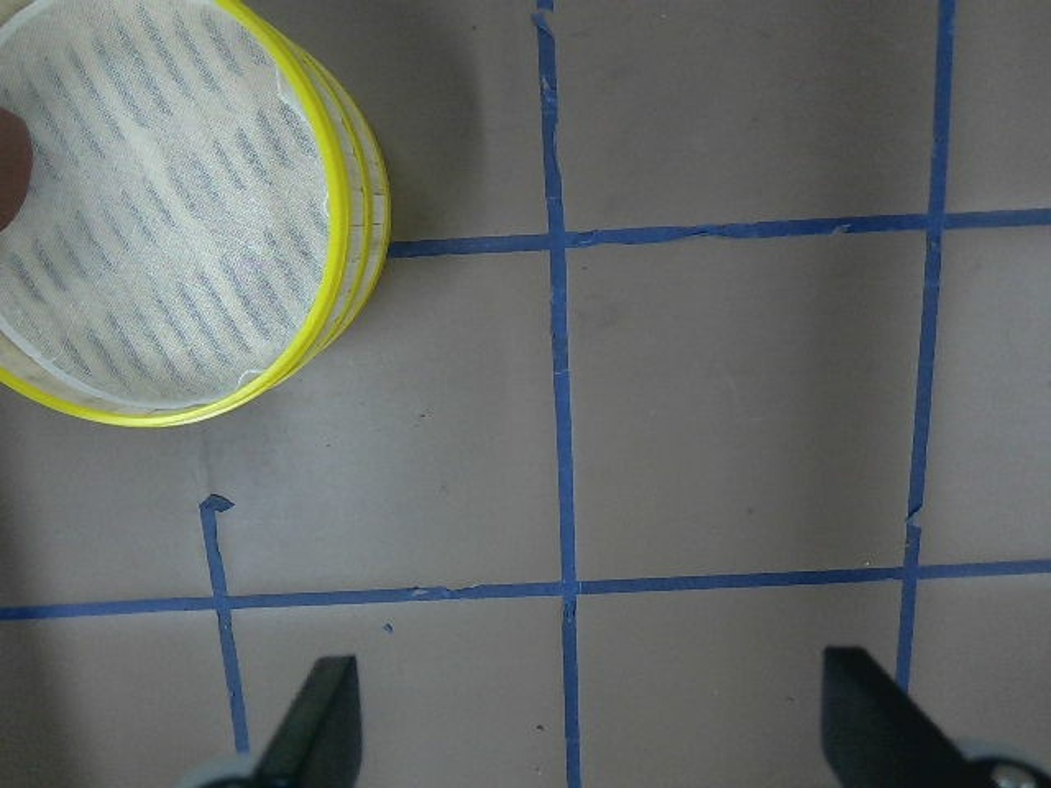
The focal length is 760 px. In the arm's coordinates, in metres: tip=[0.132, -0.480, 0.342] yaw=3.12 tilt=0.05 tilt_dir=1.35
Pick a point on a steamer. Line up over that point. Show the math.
Steamer: at (352, 214)
Going straight down, the gripper lands at: (553, 397)
Offset right in the image ≈ -0.097 m
Offset up in the image ≈ 0.112 m
Image right, in the arm's axes = (cos(yaw), sin(yaw)) = (cos(3.12), sin(3.12)) = (-1.000, 0.022)
Image up, in the arm's axes = (-sin(yaw), cos(yaw)) = (-0.022, -1.000)
Move = offset right × image right + offset up × image up = -0.097 × (-1.000, 0.022) + 0.112 × (-0.022, -1.000) = (0.095, -0.114) m
New position = tip + move = (0.132, -0.480) + (0.095, -0.114) = (0.227, -0.594) m
Distance to move = √(0.095² + (-0.114)²) = 0.148 m
Already lined up (within 0.02 m)? 0.148 ≥ 0.02, so no
